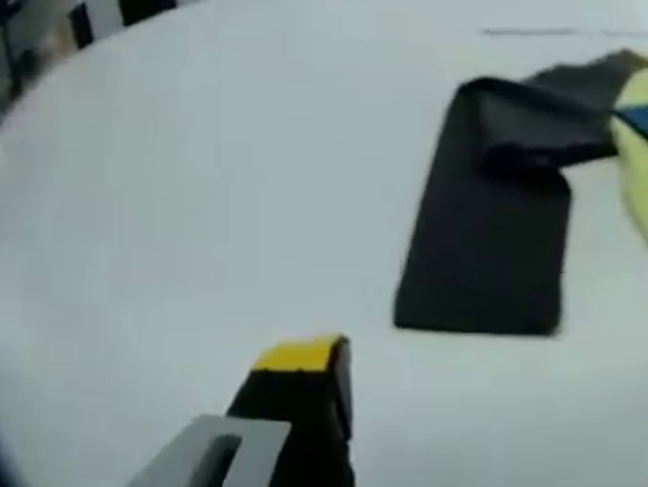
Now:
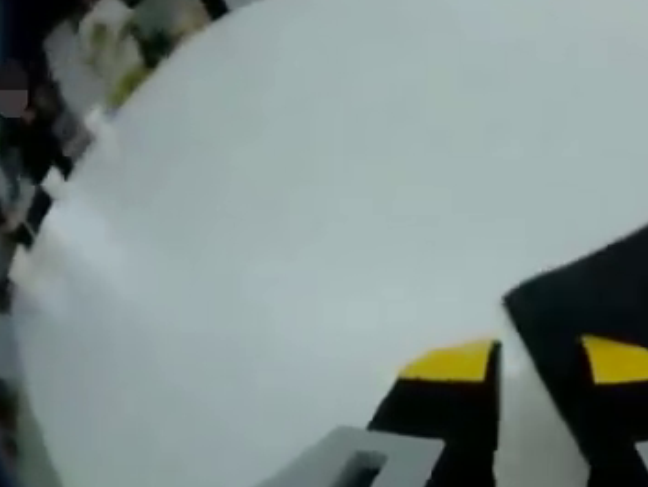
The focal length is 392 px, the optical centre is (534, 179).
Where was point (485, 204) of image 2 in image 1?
[232, 172]
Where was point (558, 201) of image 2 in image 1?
[266, 167]
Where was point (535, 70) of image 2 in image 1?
[281, 98]
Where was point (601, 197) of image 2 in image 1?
[286, 164]
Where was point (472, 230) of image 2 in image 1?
[223, 184]
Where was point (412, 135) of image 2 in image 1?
[206, 139]
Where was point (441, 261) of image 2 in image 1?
[206, 200]
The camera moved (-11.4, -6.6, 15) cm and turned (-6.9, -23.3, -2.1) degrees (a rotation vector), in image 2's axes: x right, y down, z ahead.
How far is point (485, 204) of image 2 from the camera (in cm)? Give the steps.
In image 1: (232, 172)
Lens distortion: too large to triangulate
Depth ~ 20.3 cm
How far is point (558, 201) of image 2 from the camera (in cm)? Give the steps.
In image 1: (266, 167)
Lens distortion: too large to triangulate
Depth ~ 19.5 cm
